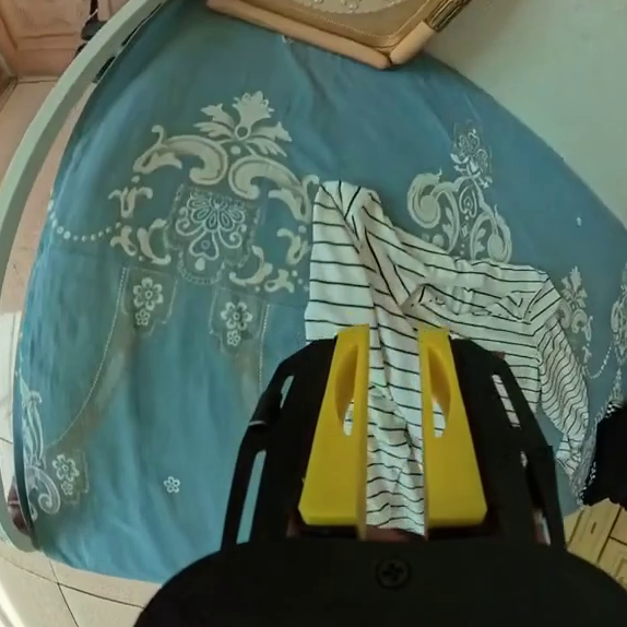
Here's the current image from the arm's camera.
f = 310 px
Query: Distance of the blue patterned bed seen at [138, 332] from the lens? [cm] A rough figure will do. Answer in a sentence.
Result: The camera is separated from the blue patterned bed seen at [138, 332] by 27 centimeters.
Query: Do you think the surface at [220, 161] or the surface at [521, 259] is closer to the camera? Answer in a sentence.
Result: Checking the surface at [220, 161] against the surface at [521, 259], the one with less depth is the surface at [220, 161].
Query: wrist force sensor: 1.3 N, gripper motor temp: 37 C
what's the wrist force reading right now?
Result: 1.3 N
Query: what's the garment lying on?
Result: a blue sheet with pale floral designs
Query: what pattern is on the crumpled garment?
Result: thin dark stripes
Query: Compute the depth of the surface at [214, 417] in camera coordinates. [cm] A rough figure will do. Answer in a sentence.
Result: The z-distance from the camera to the surface at [214, 417] is 28 centimeters.
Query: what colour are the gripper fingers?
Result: The gripper fingers are yellow.
